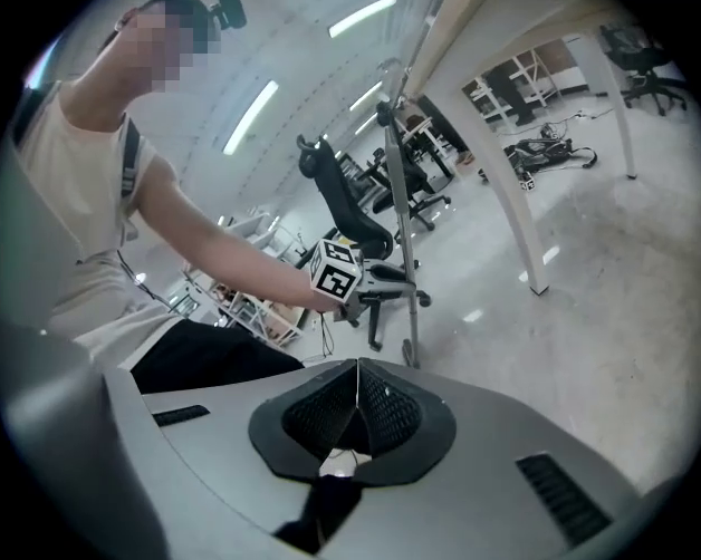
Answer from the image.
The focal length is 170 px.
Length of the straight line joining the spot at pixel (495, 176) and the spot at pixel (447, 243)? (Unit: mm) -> About 758 mm.
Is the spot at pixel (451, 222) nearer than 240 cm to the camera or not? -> yep
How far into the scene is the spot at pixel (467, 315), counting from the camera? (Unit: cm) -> I'd estimate 59 cm.
